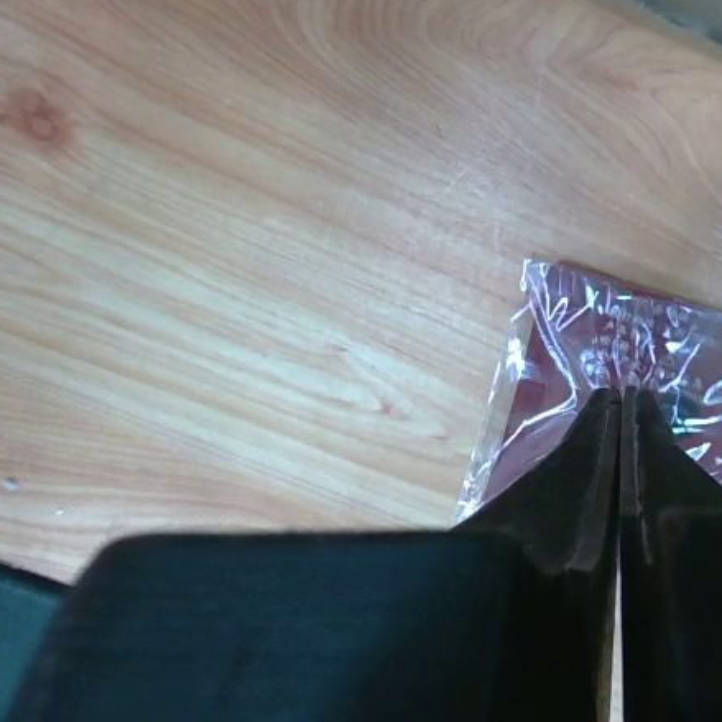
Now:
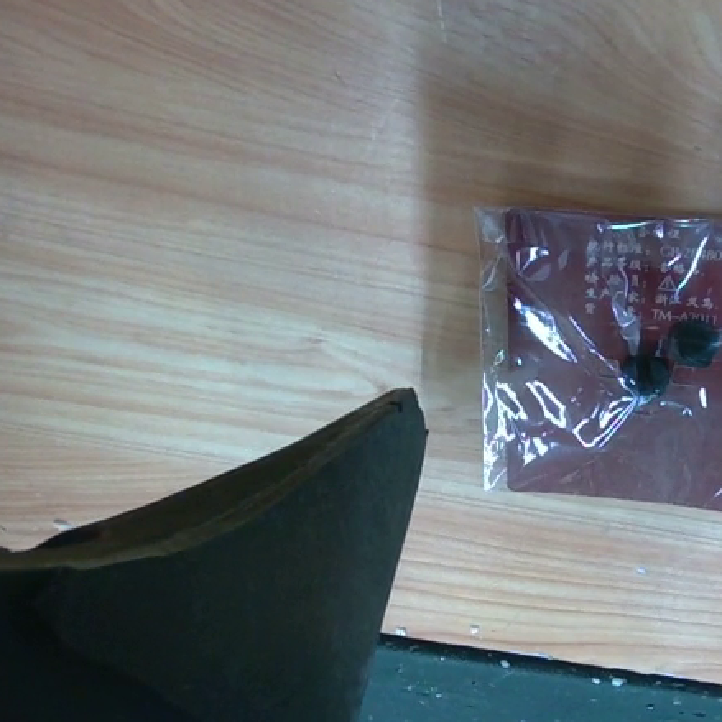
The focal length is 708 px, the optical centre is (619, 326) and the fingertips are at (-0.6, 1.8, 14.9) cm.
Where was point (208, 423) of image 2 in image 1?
[208, 407]
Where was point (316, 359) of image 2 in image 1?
[335, 366]
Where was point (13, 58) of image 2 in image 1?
[169, 52]
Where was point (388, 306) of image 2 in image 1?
[417, 330]
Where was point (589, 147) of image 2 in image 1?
[628, 231]
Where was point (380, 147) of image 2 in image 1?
[455, 193]
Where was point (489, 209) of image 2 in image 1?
[533, 261]
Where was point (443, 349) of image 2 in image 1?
[453, 380]
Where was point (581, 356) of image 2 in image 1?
[580, 405]
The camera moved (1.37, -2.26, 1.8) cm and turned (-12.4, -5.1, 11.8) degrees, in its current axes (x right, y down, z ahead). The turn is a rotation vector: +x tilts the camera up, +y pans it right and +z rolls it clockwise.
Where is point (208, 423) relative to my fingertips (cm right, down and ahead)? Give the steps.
Same point in image 1: (208, 407)
Lens distortion: small
Without the rotation = (208, 407) rotated by (12.4, 5.1, -11.8) degrees = (301, 326)
Disparity in y = 326 - 423 = -97 px
Pixels from centre = 326 - 326 = 0 px
Depth = (focal length × move down - pixels from centre × move ahead) / disparity = (708 × (-2.26) - 0 × 1.8) / (-97) = (-1600.08 - 0) / (-97) = -1600.08 / (-97) = 16.5 cm
Right of the camera = (x - centre x) × depth / focal length = (208 - 619) × 16.5 / 708 = -9.6 cm
Down from the camera = (y - centre y) × depth / focal length = (423 - 326) × 16.5 / 708 = 2.3 cm
From the fingertips = (right, down, depth) - fingertips = (-9.6, 2.3, 16.5) - (-0.6, 1.8, 14.9) = (-9.0, 0.5, 1.6) cm
Would closing now pinch that exact spot? no
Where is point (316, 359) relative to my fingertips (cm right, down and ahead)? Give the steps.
Same point in image 1: (335, 366)
Lens distortion: small
Without the rotation = (335, 366) rotated by (12.4, 5.1, -11.8) degrees = (403, 264)
Disparity in y = 264 - 359 = -95 px
Pixels from centre = 264 - 326 = -62 px
Depth = (focal length × move down - pixels from centre × move ahead) / disparity = (708 × (-2.26) - (-62) × 1.8) / (-95) = (-1600.08 - (-111.6)) / (-95) = -1488.48 / (-95) = 15.7 cm
Right of the camera = (x - centre x) × depth / focal length = (316 - 619) × 15.7 / 708 = -6.7 cm
Down from the camera = (y - centre y) × depth / focal length = (359 - 326) × 15.7 / 708 = 0.7 cm
From the fingertips = (right, down, depth) - fingertips = (-6.7, 0.7, 15.7) - (-0.6, 1.8, 14.9) = (-6.1, -1.1, 0.8) cm
Would closing now pinch that exact spot? no
